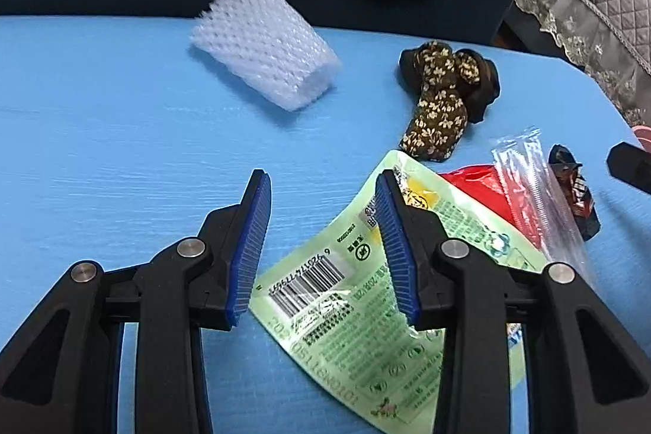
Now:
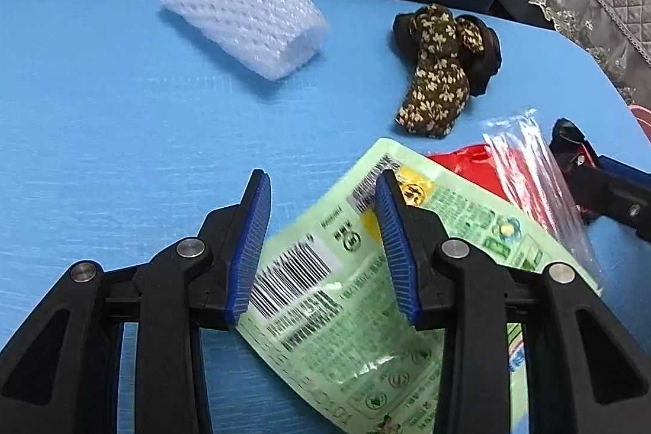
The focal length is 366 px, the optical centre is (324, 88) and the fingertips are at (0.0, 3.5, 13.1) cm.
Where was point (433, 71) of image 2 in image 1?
[434, 101]
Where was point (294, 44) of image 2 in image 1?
[310, 79]
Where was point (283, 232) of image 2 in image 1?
[303, 246]
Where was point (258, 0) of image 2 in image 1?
[277, 40]
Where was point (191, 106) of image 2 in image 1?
[215, 133]
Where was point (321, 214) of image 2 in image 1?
[337, 230]
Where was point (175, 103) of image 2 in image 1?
[204, 130]
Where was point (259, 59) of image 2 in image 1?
[279, 93]
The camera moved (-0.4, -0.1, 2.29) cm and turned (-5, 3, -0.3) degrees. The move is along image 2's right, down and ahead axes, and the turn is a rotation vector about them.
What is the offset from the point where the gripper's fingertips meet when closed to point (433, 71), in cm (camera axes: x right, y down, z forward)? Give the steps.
In image 1: (434, 101)
Lens distortion: small
Corrected for the turn = (434, 101) rotated by (5, -3, 0.3) degrees = (413, 70)
Parallax in x = 413 - 433 = -20 px
Pixels from centre = 413 - 324 = 89 px
Depth = (focal length * move right - pixels from centre * move ahead) / parallax = (366 * (-0.4) - 89 * 2.29) / (-20) = (-146.4 - 203.81) / (-20) = -350.21 / (-20) = 17.5 cm
Right of the camera ~ 5.4 cm
Down from the camera ~ -0.8 cm
From the fingertips = (right, down, depth) - fingertips = (5.4, -0.8, 17.5) - (0.0, 3.5, 13.1) = (5.4, -4.3, 4.4) cm
Between the fingers? no
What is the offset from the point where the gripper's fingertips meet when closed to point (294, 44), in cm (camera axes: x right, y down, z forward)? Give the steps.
In image 1: (310, 79)
Lens distortion: small
Corrected for the turn = (310, 79) rotated by (5, -3, 0.3) degrees = (291, 47)
Parallax in x = 291 - 294 = -3 px, too small to triangulate
Estimated depth ~ 16.7 cm
Right of the camera = (x - centre x) * depth / focal length = (294 - 324) * 16.7 / 366 = -1.4 cm
Down from the camera = (y - centre y) * depth / focal length = (44 - 88) * 16.7 / 366 = -2.0 cm
From the fingertips = (right, down, depth) - fingertips = (-1.4, -2.0, 16.7) - (0.0, 3.5, 13.1) = (-1.4, -5.5, 3.6) cm
Between the fingers? no
